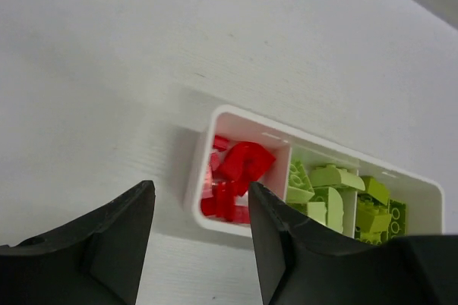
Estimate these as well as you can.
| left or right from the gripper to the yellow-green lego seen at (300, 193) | right |
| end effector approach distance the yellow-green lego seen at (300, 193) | 6.5 cm |
